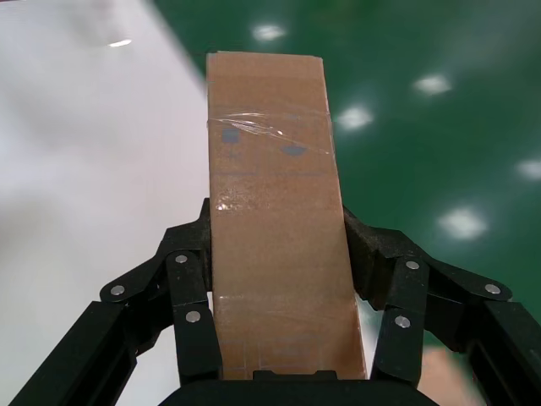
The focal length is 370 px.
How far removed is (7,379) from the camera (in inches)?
17.64

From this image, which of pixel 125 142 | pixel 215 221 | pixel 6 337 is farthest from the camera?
pixel 125 142

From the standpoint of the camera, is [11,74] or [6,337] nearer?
[6,337]

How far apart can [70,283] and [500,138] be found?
79.9 centimetres

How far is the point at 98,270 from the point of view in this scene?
547mm

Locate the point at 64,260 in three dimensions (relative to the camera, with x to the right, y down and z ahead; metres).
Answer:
(-0.313, 0.087, 0.542)

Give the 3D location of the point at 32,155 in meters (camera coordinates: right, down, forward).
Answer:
(-0.404, -0.081, 0.602)

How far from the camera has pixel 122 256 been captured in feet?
1.852

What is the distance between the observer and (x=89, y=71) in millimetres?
700

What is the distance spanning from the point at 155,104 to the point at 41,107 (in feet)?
0.657

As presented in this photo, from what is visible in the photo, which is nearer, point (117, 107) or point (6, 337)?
point (6, 337)

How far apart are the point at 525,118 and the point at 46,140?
2.954ft

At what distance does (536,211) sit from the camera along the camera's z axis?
660 millimetres

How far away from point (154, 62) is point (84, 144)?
23.4 cm

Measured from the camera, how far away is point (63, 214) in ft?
1.891

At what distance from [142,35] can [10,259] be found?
523mm

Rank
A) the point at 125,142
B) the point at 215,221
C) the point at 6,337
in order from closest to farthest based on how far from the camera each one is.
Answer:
the point at 215,221 → the point at 6,337 → the point at 125,142

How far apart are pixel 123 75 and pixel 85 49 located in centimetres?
10.4

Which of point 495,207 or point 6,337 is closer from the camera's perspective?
point 6,337

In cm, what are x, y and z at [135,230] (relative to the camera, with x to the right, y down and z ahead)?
(-22.0, 4.5, 58.8)

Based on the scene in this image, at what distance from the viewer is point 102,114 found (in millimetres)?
659

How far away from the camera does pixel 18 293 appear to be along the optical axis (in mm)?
505

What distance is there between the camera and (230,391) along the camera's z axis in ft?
0.224
